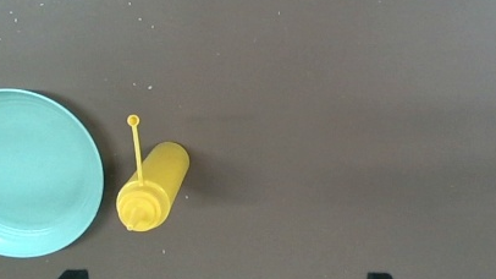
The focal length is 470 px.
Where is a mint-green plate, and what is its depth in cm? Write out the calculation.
Pixel: (14, 167)
Opposite edges: (14, 89), (14, 256)
Size in the image = 256 - 89 = 167 px
Real size ≈ 19.6 cm
Distance from the camera = focal length * real size / size in the image = 470 * 19.6 / 167 = 55.2 cm
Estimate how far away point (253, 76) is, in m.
0.540
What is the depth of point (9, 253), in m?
0.546
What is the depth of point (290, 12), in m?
0.529
